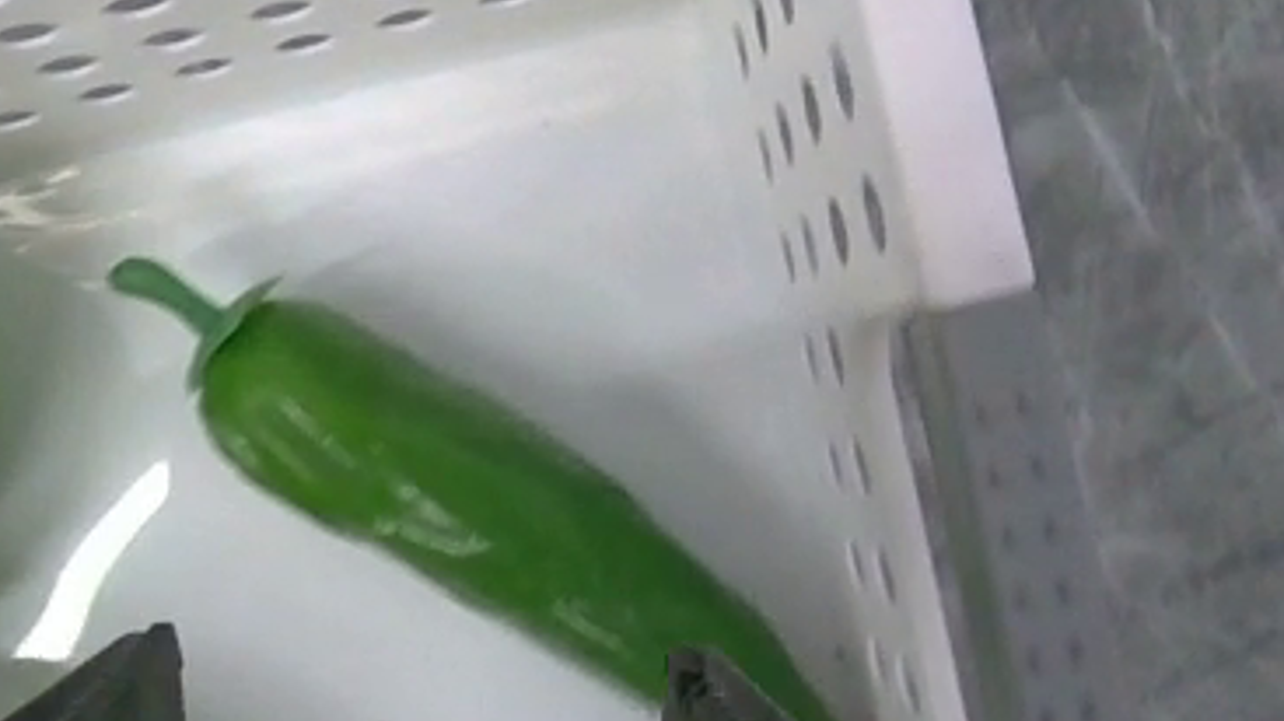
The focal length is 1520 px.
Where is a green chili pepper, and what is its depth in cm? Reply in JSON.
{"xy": [348, 425], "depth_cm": 21.1}
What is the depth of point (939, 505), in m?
0.16
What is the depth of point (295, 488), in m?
0.21
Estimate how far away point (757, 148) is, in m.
0.22
